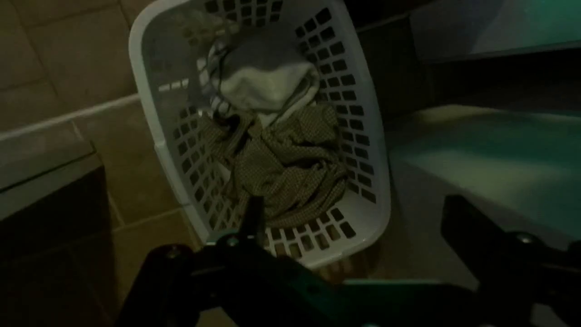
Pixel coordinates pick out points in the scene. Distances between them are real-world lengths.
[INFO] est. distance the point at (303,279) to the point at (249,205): 6cm
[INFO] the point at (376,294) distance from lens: 9cm
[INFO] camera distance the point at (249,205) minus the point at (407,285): 5cm
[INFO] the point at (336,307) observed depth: 8cm
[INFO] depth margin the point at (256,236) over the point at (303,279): 4cm
